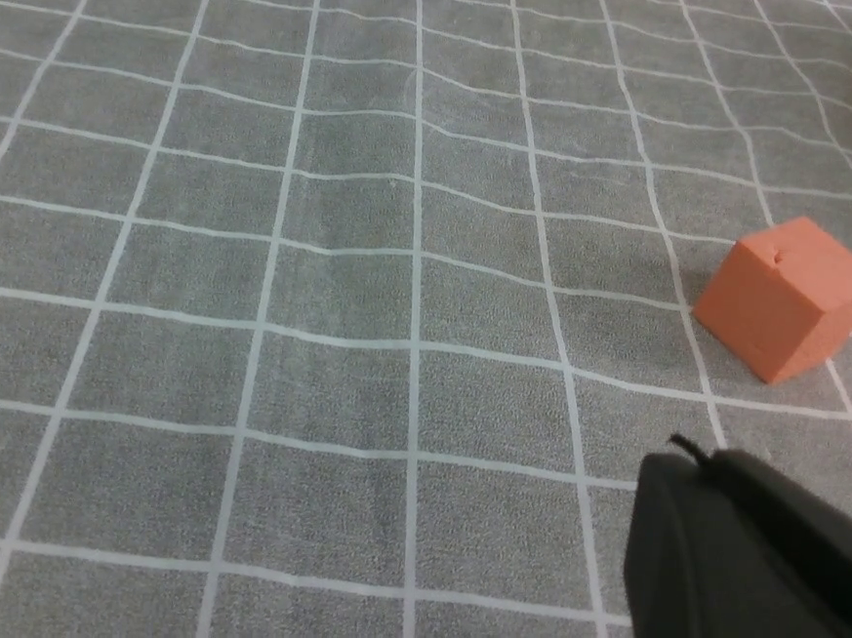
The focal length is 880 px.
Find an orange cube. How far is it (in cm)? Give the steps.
Location: (792, 293)
Endpoints: (738, 355), (834, 239)
Size in the image = √((834 − 738)² + (355 − 239)²) = 151 px
Real size ≈ 4.7 cm
Depth = focal length × real size / size in the image = 880 × 4.7 / 151 = 27.4 cm
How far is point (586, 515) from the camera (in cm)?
23.4
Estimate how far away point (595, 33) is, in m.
0.427
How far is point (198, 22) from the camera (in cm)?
37.0
